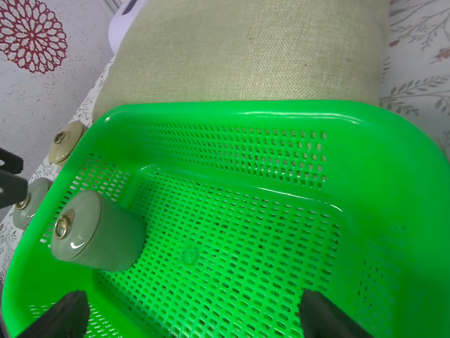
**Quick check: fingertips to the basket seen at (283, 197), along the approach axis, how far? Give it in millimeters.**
150 millimeters.

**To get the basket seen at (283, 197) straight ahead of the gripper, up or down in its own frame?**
Down.

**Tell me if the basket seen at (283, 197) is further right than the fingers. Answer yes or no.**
Yes.

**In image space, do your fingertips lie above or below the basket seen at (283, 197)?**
Below.

